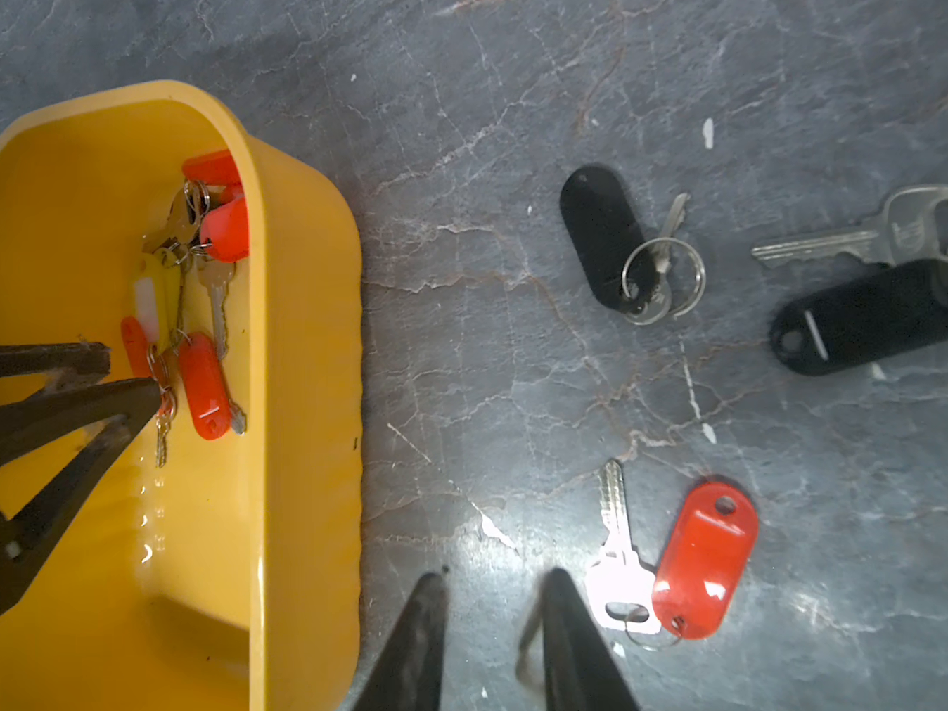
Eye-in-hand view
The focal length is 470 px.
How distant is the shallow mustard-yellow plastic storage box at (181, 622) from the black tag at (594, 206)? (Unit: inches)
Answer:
11
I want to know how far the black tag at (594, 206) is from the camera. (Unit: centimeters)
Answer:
16
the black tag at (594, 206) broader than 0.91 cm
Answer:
Yep
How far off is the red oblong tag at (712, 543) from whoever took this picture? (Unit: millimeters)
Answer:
150
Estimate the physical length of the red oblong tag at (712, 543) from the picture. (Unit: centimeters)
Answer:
5
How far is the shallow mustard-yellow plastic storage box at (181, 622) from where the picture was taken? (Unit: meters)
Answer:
0.24
